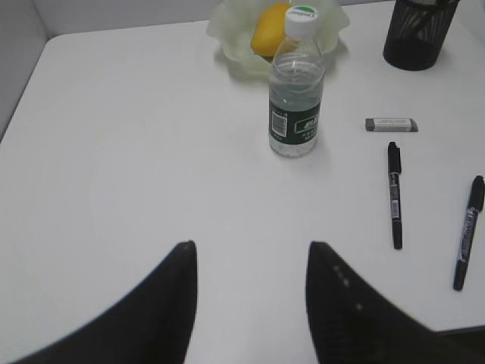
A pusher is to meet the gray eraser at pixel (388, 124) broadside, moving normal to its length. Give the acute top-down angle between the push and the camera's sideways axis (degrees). 80
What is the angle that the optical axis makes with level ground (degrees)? 52
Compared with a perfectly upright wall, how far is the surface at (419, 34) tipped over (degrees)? 2
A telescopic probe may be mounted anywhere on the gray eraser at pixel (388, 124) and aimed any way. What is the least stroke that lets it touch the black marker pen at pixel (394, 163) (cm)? 2.9
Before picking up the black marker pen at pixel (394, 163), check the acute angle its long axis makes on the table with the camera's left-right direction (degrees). 77
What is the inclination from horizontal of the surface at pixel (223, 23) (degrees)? 52
